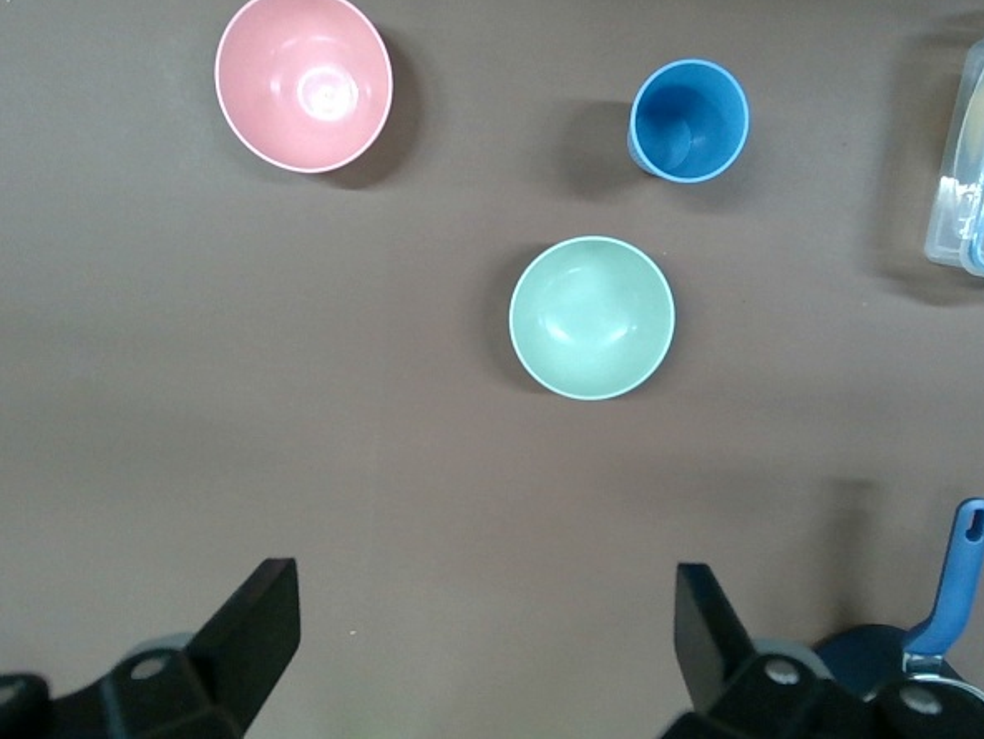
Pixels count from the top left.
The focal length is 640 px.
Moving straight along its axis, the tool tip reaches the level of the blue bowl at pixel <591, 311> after 41.4 cm.
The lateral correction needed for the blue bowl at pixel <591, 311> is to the right.
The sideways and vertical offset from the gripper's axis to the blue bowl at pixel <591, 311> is 6.5 cm right and 4.0 cm up.
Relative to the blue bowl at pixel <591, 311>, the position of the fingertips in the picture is lower.
